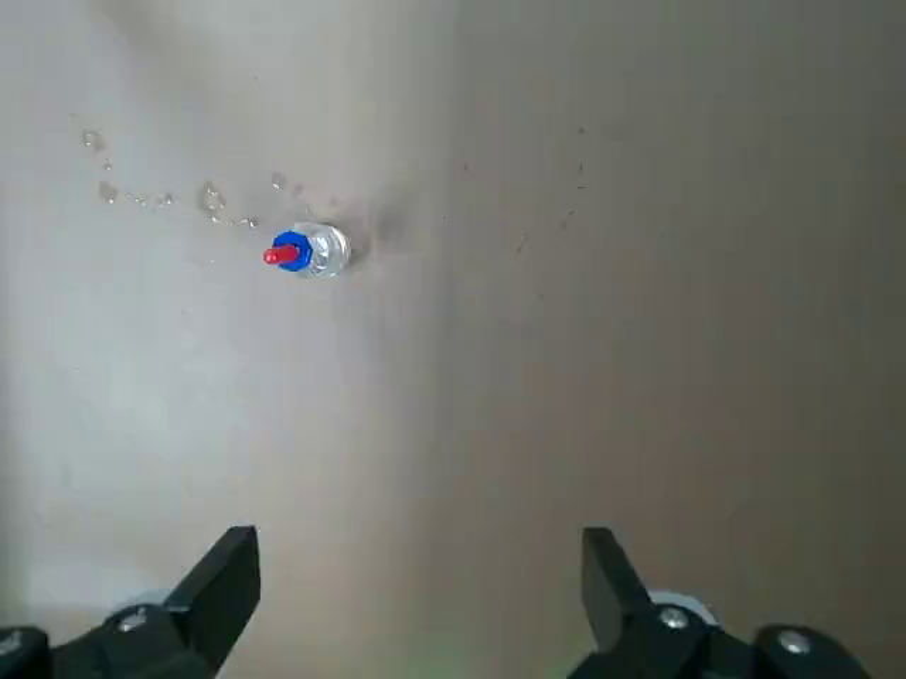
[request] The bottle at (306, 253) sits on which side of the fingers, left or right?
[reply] left
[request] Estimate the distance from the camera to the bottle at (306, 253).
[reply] 49.1 centimetres
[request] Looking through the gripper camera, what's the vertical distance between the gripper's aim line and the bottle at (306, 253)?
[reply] up: 9.4 centimetres
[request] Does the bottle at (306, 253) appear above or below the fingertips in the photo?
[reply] above
